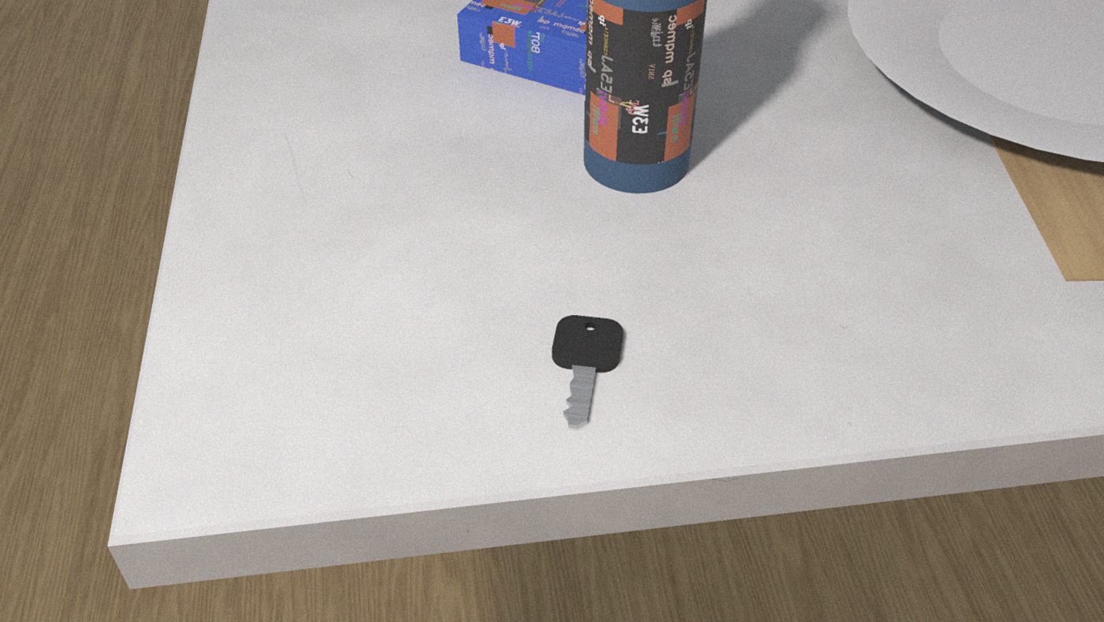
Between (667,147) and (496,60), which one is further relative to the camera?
(496,60)

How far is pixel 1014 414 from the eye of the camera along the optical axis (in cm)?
36.4

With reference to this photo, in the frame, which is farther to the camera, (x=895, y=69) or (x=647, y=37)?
(x=895, y=69)

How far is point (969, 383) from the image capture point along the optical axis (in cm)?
37.4

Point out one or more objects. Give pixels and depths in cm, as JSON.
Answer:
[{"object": "key", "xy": [585, 358], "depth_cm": 37.9}]

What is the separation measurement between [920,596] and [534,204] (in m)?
0.999

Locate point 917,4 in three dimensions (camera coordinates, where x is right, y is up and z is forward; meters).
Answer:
(0.183, 0.153, 0.540)

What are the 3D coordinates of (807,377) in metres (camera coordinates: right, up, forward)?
(0.089, -0.023, 0.376)

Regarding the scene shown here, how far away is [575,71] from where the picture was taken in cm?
49.4

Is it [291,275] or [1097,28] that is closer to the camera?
[291,275]

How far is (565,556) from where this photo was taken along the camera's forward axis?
51.15 inches

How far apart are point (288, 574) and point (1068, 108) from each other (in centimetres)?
104.9

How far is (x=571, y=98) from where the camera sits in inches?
19.69

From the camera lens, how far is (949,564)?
1.290m

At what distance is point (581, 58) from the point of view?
48.8 cm

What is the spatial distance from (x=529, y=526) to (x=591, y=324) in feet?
0.260

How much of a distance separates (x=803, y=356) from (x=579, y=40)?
0.617 ft

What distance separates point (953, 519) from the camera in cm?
133.6
